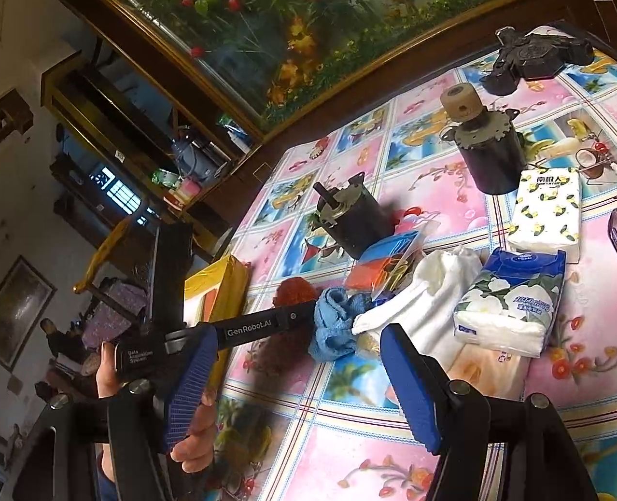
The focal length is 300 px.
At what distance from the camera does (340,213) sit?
0.896ft

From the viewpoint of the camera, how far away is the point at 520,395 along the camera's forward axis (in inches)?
4.61

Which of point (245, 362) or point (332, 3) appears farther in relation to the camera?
point (332, 3)

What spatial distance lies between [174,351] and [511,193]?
29.4cm

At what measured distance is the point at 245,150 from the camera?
167.8 centimetres

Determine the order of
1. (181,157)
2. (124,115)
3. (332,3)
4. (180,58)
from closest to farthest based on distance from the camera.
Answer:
(332,3) → (180,58) → (181,157) → (124,115)

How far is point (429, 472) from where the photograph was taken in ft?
0.41

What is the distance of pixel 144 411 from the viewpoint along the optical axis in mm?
64

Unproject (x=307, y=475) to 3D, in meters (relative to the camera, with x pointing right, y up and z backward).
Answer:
(0.001, -0.166, -0.173)

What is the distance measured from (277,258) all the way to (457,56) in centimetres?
111.2

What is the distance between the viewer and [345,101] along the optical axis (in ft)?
4.08

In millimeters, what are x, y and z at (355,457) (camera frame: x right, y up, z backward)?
(33, -140, -164)

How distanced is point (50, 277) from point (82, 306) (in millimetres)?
793

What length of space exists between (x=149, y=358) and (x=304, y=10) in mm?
1413

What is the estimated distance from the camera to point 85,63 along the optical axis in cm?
164.3

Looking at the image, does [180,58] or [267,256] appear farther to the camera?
[180,58]

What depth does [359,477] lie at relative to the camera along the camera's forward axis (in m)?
0.15

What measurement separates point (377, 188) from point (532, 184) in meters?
0.22

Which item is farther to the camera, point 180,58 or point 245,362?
point 180,58

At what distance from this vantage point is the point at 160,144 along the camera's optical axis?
2.14 meters

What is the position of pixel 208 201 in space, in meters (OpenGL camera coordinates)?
(-0.669, 0.333, -1.897)

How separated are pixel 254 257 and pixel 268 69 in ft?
4.08

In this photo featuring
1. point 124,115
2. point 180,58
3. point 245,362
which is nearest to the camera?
point 245,362
